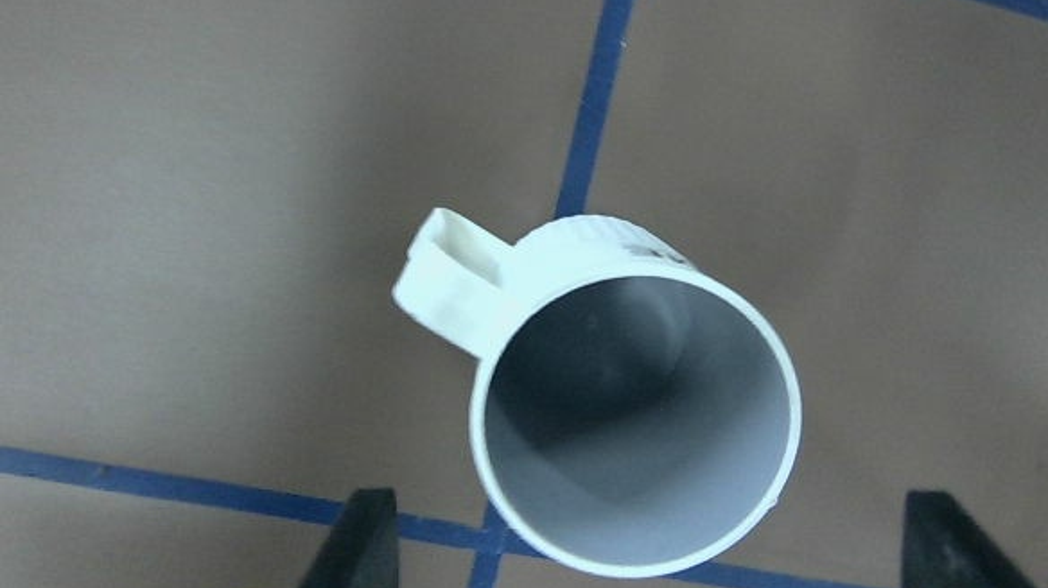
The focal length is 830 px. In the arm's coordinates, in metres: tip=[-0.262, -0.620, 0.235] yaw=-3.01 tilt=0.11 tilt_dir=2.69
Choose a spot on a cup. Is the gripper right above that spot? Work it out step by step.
Cup: pixel (636, 402)
Going straight down, the gripper lands at: (574, 295)
Gap right in the image ≈ 0.023 m
Gap up in the image ≈ -0.041 m
Image right, in the arm's axes = (cos(yaw), sin(yaw)) = (cos(-3.01), sin(-3.01)) = (-0.991, -0.131)
Image up, in the arm's axes = (-sin(yaw), cos(yaw)) = (0.131, -0.991)
Move = gap right * image right + gap up * image up = 0.023 * (-0.991, -0.131) + (-0.041) * (0.131, -0.991) = (-0.028, 0.038) m
New position = tip + move = (-0.262, -0.620) + (-0.028, 0.038) = (-0.290, -0.582) m
Distance to move = sqrt((-0.028)^2 + 0.038^2) = 0.047 m
Lined up (within 0.02 m)? 0.047 >= 0.02, so no
